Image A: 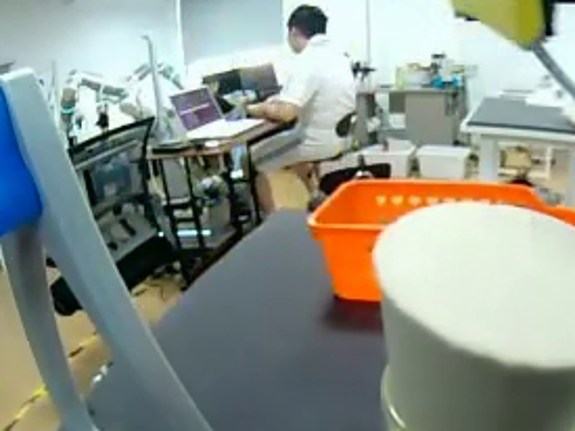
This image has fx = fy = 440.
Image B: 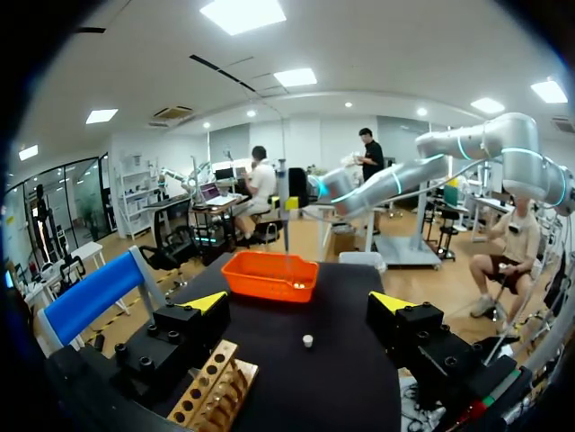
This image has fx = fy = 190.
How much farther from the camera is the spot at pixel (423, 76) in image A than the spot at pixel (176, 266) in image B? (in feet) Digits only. 8.0
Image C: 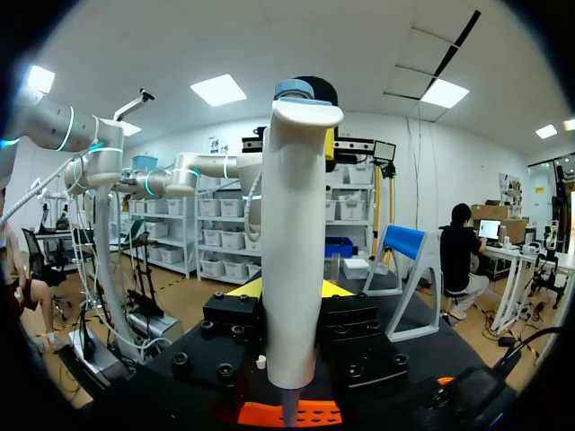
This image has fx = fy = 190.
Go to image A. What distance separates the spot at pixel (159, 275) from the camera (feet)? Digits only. 8.3
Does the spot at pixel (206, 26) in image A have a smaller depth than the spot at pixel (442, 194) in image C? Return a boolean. false
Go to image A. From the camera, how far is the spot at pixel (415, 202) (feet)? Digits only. 1.7
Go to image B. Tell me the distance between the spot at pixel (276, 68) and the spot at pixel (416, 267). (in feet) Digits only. 10.8
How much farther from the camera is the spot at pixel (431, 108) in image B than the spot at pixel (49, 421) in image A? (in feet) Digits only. 4.2
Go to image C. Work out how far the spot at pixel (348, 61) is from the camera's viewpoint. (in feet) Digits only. 4.9
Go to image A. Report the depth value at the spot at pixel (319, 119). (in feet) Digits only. 7.9
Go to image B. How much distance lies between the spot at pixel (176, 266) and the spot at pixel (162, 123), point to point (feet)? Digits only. 13.1
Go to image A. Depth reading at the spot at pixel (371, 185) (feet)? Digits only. 1.7
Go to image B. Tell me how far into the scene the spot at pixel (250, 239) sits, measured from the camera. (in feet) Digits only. 9.3
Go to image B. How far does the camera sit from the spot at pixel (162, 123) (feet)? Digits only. 10.6
